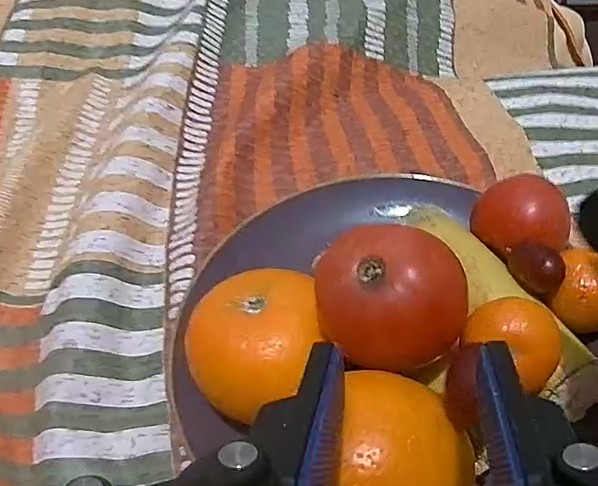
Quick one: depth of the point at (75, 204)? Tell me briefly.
The point at (75, 204) lies at roughly 11.5in from the camera.
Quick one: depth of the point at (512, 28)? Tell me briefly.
The point at (512, 28) lies at roughly 17.2in from the camera.
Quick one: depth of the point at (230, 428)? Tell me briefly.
The point at (230, 428) lies at roughly 7.7in from the camera.
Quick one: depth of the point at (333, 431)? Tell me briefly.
The point at (333, 431) lies at roughly 4.2in from the camera.
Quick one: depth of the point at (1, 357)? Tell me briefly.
The point at (1, 357) lies at roughly 9.1in from the camera.
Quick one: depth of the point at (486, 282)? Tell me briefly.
The point at (486, 282) lies at roughly 7.7in from the camera.
